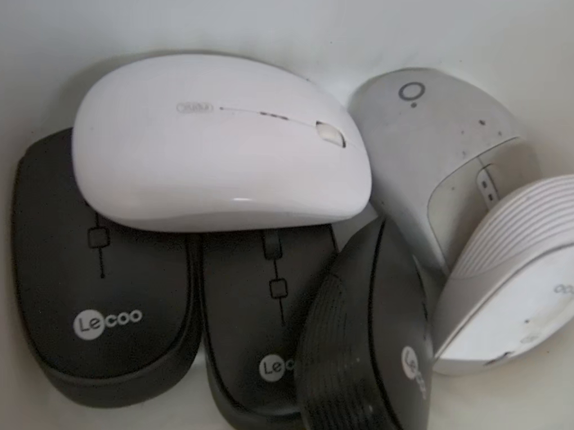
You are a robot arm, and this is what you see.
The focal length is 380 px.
how long is the glossy white mouse @ (221, 146) actually, not in the image
Give it in inches.
roughly 4.0 inches
teleop here, will the glossy white mouse @ (221, 146) fit between the pads at 1 inch open?
no
Compute the depth of the glossy white mouse @ (221, 146) in camera coordinates. Give it in inches.
roughly 4.8 inches
What's the depth to the white storage box @ (239, 2)? Give it in inches.
roughly 4.6 inches
